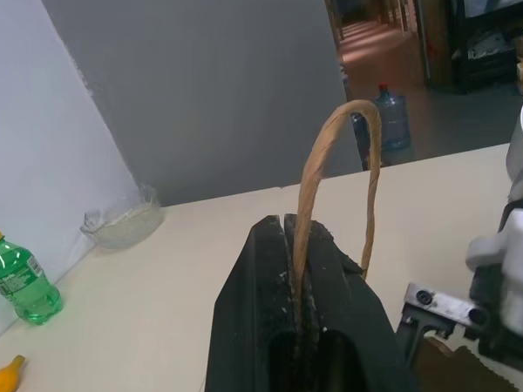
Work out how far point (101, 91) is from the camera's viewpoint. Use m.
0.760 m
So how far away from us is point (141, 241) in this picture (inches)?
26.4 in
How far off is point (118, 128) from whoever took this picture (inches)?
31.4 in
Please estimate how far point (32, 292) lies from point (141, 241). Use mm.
202 mm
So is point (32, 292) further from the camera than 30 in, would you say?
no
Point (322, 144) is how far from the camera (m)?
0.072 m
